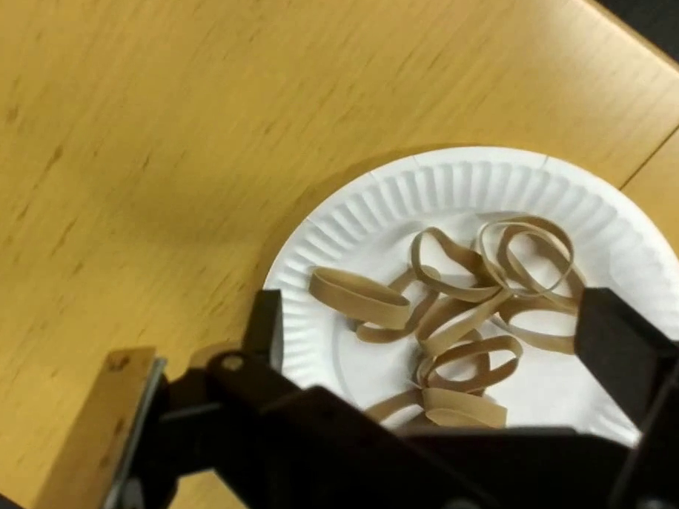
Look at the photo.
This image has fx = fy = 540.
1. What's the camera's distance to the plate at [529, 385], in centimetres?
30.5 cm
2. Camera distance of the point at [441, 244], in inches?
11.2 in
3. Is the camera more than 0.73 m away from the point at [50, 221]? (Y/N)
N
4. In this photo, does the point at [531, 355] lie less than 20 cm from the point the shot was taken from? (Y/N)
N
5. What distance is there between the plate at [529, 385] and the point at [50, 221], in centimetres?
28.6 cm
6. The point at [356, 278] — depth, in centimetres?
29.4 cm
